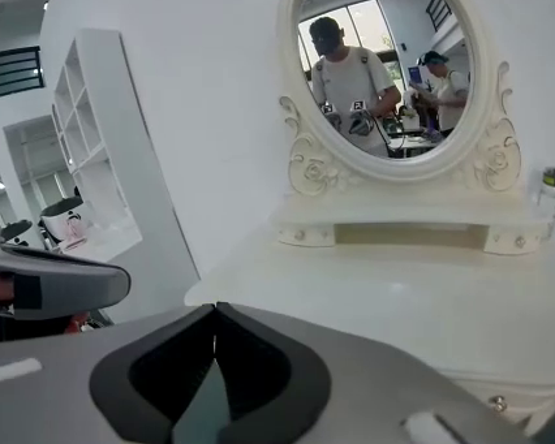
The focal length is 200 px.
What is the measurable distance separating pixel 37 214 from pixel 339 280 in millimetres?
4602

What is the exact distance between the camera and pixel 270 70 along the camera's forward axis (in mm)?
486

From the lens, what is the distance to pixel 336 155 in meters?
0.53

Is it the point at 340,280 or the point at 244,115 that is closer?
the point at 340,280

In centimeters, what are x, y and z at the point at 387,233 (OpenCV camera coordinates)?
(31.2, 3.5, 55.4)

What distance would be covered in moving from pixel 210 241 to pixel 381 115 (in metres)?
0.88

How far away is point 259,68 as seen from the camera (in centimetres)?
49.2

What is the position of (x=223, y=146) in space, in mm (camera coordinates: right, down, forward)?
(-192, -284, 680)

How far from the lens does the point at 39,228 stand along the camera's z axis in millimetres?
1177

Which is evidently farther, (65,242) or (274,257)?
(65,242)

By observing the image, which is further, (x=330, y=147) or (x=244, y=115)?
(x=244, y=115)

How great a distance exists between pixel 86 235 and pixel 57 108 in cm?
98.0

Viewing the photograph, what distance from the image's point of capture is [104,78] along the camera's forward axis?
550mm

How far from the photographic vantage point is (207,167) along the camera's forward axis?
75.5 cm

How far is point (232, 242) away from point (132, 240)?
53.1 cm

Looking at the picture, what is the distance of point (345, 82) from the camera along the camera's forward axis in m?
0.45

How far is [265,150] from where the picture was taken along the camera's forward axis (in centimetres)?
62.4
